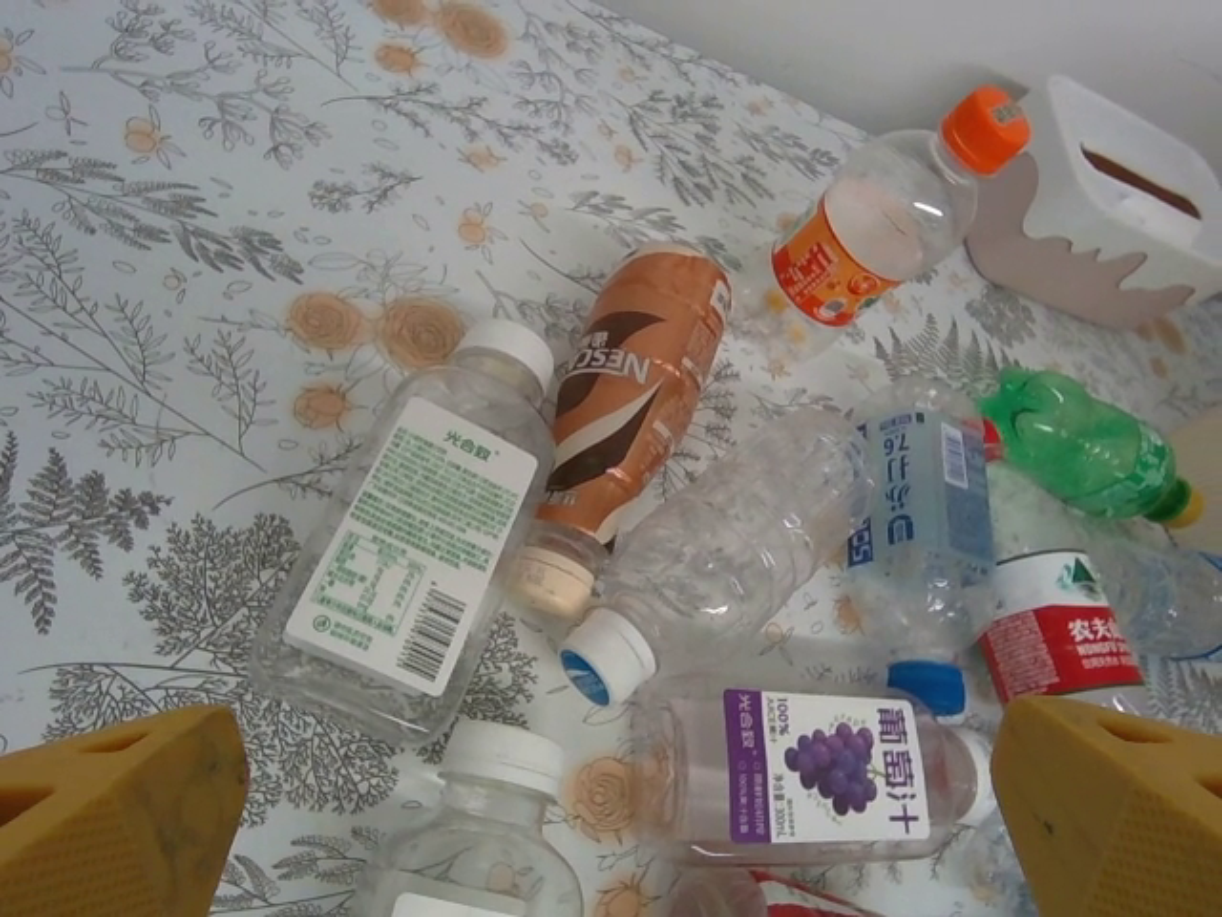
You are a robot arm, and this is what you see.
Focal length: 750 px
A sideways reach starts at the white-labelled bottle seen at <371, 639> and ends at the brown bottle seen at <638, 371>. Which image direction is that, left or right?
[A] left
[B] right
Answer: B
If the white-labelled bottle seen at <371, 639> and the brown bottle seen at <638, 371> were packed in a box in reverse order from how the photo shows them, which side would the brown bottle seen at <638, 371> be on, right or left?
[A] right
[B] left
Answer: B
